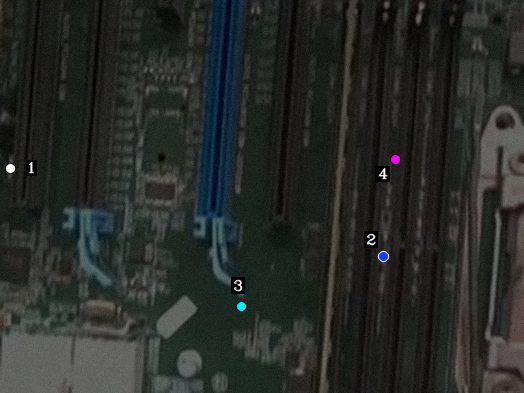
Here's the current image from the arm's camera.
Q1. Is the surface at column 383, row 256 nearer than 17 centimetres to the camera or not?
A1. Nope

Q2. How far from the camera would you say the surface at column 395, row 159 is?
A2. Depth: 23.1 centimetres.

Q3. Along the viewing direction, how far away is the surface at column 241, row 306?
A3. Maybe 23.3 centimetres.

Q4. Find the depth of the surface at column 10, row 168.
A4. I'd estimate 24.7 centimetres.

